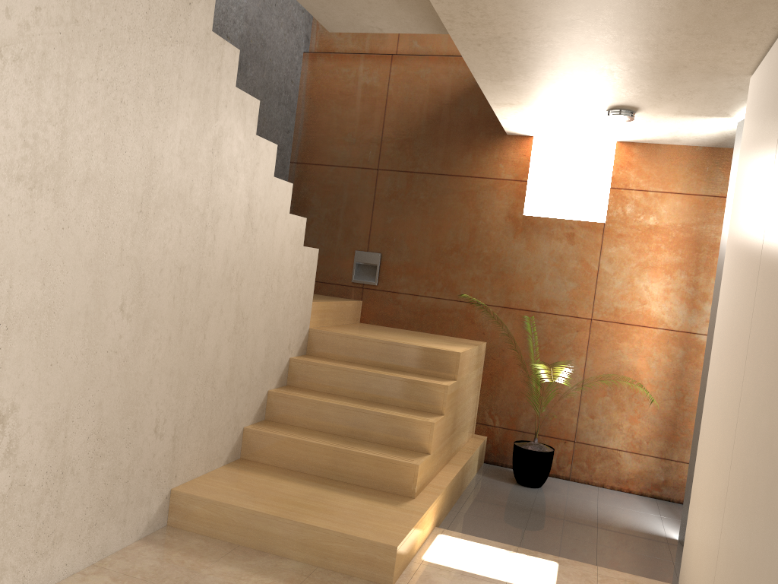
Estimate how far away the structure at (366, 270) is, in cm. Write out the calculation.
Opposite edges: (368, 251), (364, 284)
Actual size ≈ 26.6 cm
Size in the image = √((368 - 364)² + (284 - 251)²) = 33 px
Focal length ≈ 670 px
Depth = focal length × actual size / size in the image = 670 × 26.6 / 33 = 540.1 cm
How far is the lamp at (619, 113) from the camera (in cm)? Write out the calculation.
Opposite edges: (607, 110), (634, 117)
Actual size ≈ 17.4 cm
Size in the image = √((634 - 607)² + (117 - 110)²) = 28 px
Depth = focal length × actual size / size in the image = 670 × 17.4 / 28 = 416.4 cm
